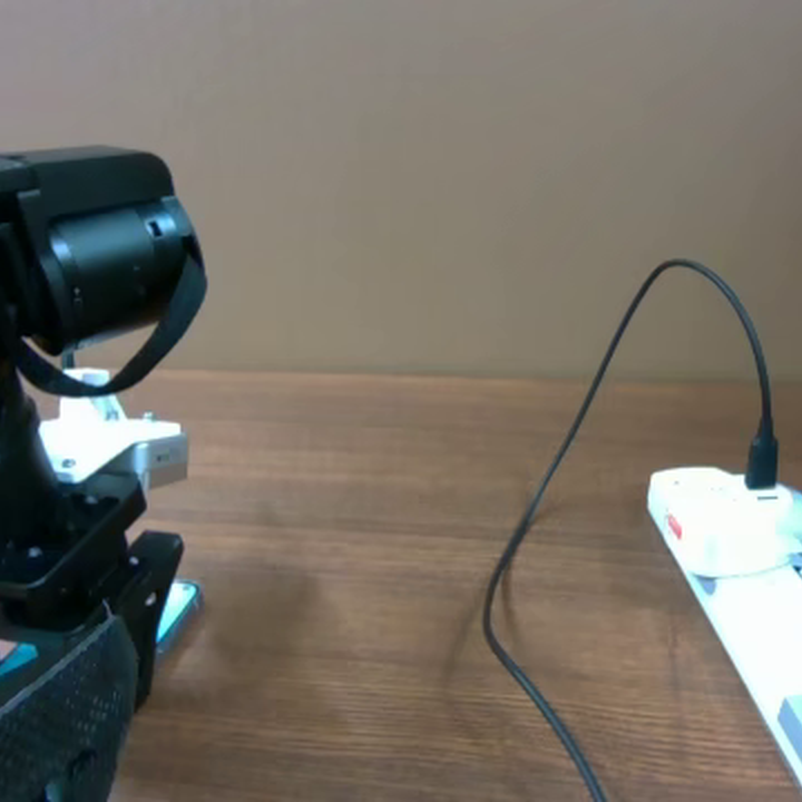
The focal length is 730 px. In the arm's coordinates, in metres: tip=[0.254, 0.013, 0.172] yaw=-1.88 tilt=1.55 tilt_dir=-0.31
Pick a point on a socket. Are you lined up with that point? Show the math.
Socket: at (783, 624)
Going straight down, the gripper lands: below the picture
Error right in the picture ≈ 0.136 m
Error up in the picture ≈ 0.182 m
Picture right, in the arm's axes = (cos(yaw), sin(yaw)) = (cos(-1.88), sin(-1.88)) = (-0.304, -0.953)
Picture up, in the arm's axes = (-sin(yaw), cos(yaw)) = (0.953, -0.304)
Move = error right × picture right + error up × picture up = 0.136 × (-0.304, -0.953) + 0.182 × (0.953, -0.304) = (0.132, -0.185) m
New position = tip + move = (0.254, 0.013) + (0.132, -0.185) = (0.386, -0.172) m
Length of the move = √(0.132² + (-0.185)²) = 0.227 m
Lined up (within 0.02 m)? 0.227 ≥ 0.02, so no
